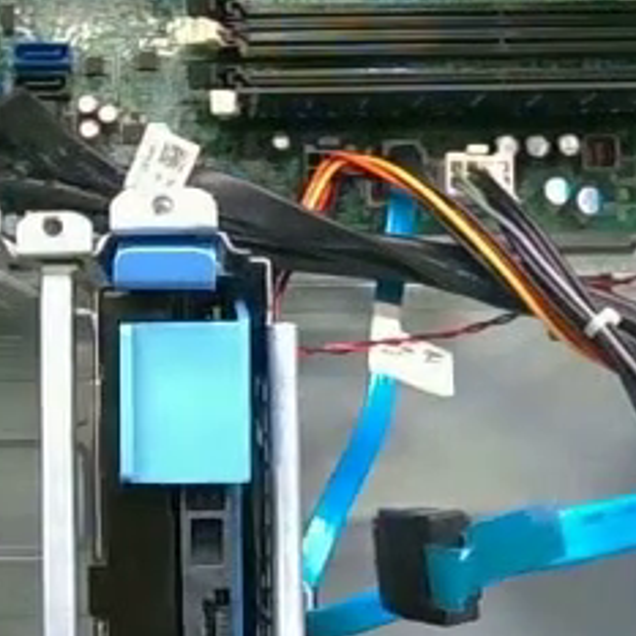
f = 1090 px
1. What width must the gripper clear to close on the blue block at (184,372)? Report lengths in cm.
2.1 centimetres
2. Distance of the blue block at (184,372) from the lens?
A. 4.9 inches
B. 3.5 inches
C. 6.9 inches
C
